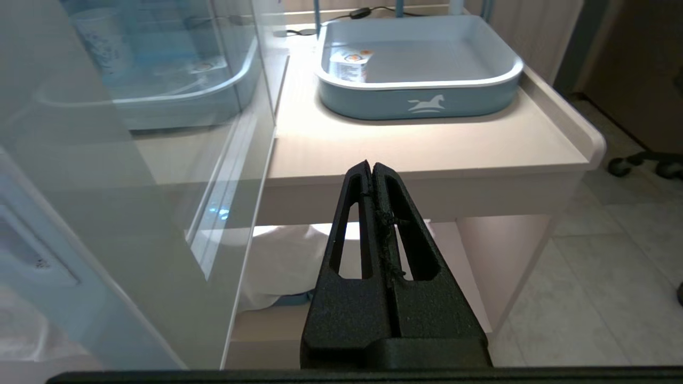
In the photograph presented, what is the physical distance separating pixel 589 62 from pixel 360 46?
212.2 cm

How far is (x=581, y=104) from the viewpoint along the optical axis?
2228mm

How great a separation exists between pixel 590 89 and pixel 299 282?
7.871 ft

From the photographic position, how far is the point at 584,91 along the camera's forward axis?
2274 millimetres

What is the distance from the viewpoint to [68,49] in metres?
0.127

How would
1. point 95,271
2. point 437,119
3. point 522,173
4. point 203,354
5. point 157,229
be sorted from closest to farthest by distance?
1. point 95,271
2. point 157,229
3. point 203,354
4. point 522,173
5. point 437,119

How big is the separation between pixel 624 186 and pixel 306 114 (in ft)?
5.806

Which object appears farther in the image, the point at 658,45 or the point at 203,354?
the point at 658,45

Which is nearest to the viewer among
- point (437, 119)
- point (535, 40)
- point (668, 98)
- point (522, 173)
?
point (522, 173)

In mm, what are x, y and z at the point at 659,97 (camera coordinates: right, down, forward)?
(1662, -502, 1774)

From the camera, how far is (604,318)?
1217mm

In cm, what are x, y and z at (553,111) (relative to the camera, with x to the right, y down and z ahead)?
(32.1, -12.4, 51.8)

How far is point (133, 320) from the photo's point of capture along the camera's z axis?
0.518 ft

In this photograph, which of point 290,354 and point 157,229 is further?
point 290,354

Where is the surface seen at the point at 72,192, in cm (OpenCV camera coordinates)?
(-9.7, 0.0, 12.4)

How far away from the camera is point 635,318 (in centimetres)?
121.6

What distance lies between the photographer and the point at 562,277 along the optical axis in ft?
4.342

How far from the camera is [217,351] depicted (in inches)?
9.25

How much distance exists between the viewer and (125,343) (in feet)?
0.559

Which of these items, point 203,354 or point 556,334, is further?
point 556,334

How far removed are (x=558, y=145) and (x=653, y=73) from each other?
6.389ft

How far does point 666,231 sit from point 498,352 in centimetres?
99.3

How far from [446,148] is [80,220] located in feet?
1.454
